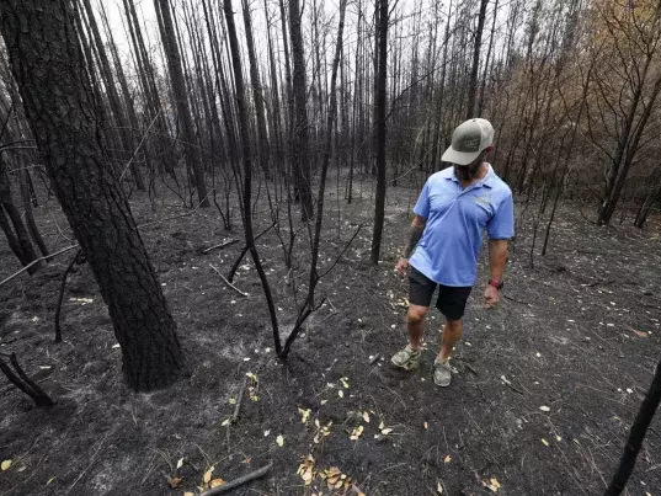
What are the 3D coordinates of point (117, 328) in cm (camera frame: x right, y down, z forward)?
(-131, 50, 194)

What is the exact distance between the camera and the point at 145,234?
4.75 meters

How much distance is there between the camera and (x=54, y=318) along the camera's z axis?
8.49 feet

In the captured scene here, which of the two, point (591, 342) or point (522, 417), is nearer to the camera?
point (522, 417)

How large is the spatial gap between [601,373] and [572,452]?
0.98 m

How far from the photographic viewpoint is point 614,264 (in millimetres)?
4381

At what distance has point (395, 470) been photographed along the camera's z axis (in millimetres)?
1670

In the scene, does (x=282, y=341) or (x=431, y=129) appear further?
(x=431, y=129)

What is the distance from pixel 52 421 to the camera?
1864 mm

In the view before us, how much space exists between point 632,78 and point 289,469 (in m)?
7.56

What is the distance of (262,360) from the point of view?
2399 mm

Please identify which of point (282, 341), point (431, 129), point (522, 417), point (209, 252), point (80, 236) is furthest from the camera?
point (431, 129)

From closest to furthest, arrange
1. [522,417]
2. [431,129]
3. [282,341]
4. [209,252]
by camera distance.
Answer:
[522,417] → [282,341] → [209,252] → [431,129]

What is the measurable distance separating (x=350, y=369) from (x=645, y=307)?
3.55 metres

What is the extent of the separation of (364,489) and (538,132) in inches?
400

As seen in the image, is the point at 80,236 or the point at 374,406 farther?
the point at 374,406

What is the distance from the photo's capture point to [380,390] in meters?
2.17

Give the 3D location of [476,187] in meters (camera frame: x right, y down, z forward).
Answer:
(0.87, -0.36, 1.75)

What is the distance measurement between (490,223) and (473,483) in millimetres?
1446

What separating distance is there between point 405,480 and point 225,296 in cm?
234

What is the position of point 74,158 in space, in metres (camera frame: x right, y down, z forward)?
(-1.22, -0.43, 1.51)

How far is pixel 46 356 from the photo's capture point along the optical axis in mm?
2358

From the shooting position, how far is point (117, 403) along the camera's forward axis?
2.00 metres
